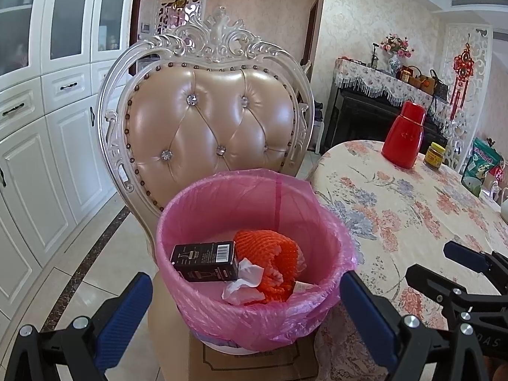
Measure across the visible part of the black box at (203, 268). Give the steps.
Actual span ≈ 5.2 cm
Endpoints: (202, 243), (205, 282)
Span in the image = √((205 - 202)² + (282 - 243)²) = 39 px
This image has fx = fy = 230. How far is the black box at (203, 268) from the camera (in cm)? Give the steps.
Depth = focal length · actual span / span in the image = 230 · 5.2 / 39 = 30.7 cm
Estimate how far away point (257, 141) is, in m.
0.53
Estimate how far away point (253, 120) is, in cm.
50.7
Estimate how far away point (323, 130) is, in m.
2.49
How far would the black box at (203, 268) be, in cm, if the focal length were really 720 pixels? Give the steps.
Depth = focal length · actual span / span in the image = 720 · 5.2 / 39 = 96.0 cm
